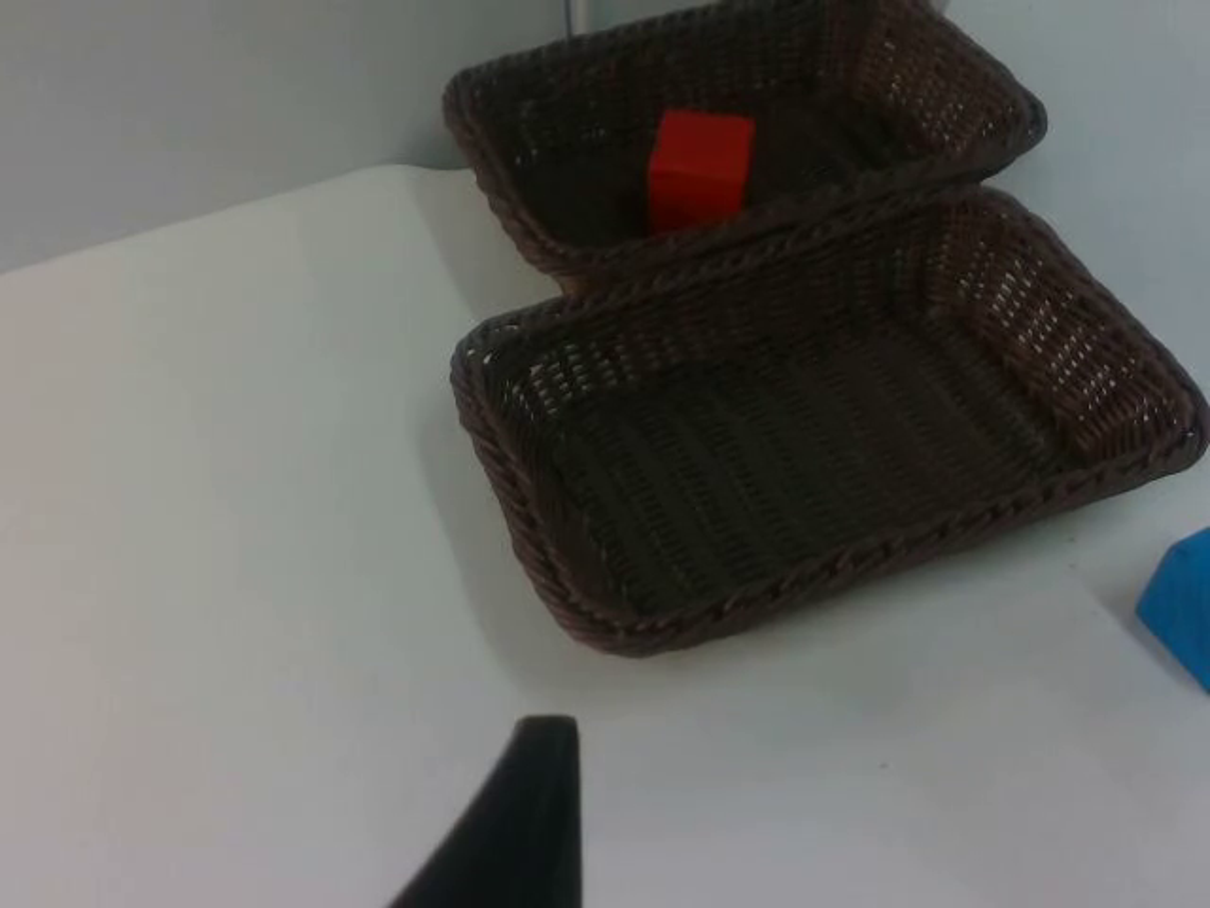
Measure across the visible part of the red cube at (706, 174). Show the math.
True size ≈ 4.9 cm
Endpoints: (649, 168), (744, 179)
Size in the image = √((744 − 649)² + (179 − 168)²) = 96 px
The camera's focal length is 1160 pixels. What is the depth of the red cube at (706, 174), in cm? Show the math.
Distance = focal length × true size ÷ size in the image = 1160 × 4.9 ÷ 96 = 59.2 cm
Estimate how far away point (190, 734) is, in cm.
47.7
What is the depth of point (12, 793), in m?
0.464
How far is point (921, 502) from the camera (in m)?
0.525
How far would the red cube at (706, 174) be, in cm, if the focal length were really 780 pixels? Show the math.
Distance = focal length × true size ÷ size in the image = 780 × 4.9 ÷ 96 = 39.8 cm
